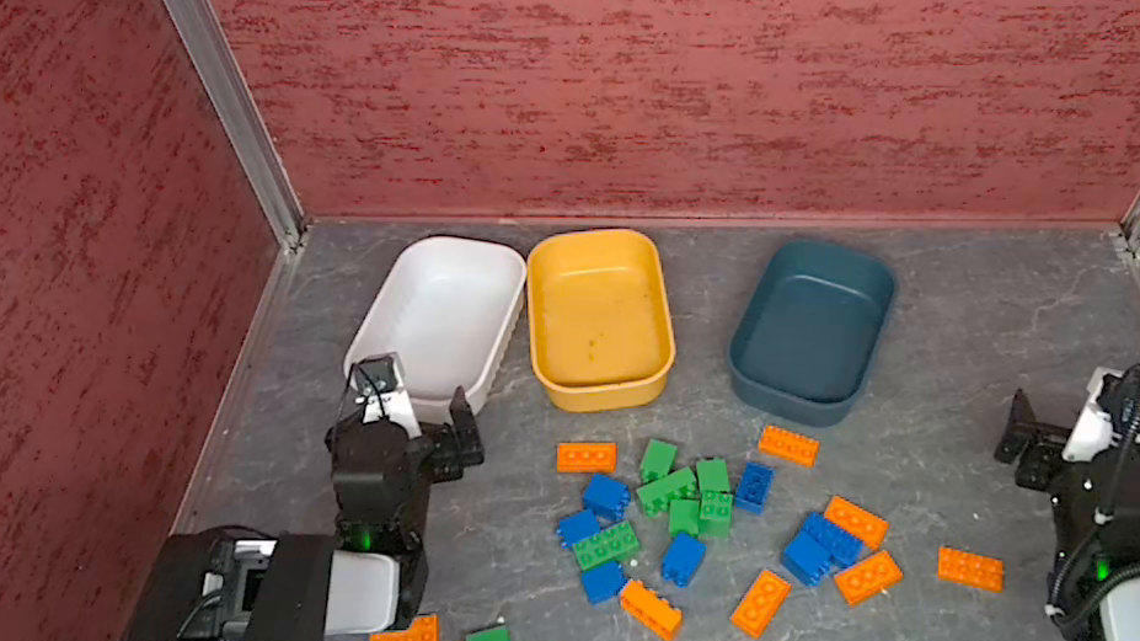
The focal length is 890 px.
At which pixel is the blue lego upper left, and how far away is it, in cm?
(604, 495), 95.9 cm
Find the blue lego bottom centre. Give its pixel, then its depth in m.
(681, 557), 0.931 m
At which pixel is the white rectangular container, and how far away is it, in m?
(445, 308), 1.149 m
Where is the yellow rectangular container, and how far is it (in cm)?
(599, 338), 110.6 cm
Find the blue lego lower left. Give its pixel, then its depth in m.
(599, 586), 0.909 m
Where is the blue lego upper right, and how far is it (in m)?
(758, 480), 0.972 m
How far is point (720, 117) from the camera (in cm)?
112.6
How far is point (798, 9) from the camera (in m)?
1.008
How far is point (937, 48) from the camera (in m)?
1.054
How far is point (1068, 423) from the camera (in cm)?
82.6
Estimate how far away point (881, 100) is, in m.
1.110
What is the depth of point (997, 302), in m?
1.162
